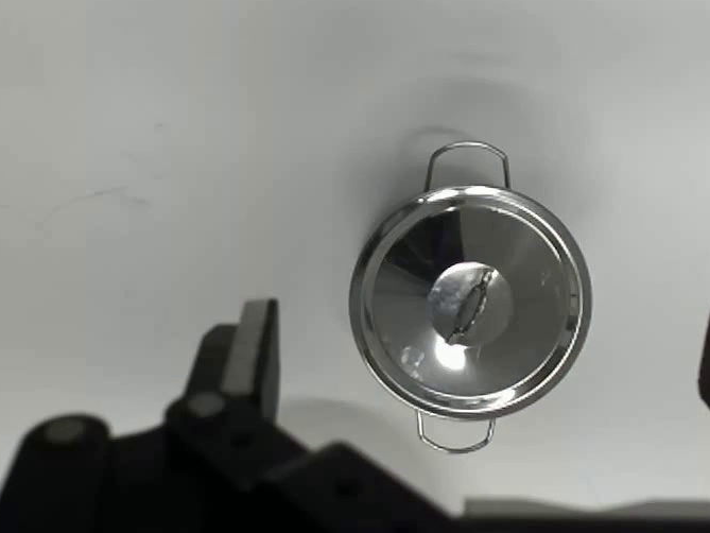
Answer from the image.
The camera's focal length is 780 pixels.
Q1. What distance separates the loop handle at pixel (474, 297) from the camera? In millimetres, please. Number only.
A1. 327

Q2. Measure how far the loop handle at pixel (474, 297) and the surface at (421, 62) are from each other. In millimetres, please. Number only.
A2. 126

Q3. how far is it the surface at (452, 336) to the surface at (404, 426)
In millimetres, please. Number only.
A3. 100

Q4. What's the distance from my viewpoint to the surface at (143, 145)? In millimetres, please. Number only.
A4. 382

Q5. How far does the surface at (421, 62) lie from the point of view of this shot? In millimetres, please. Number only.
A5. 379

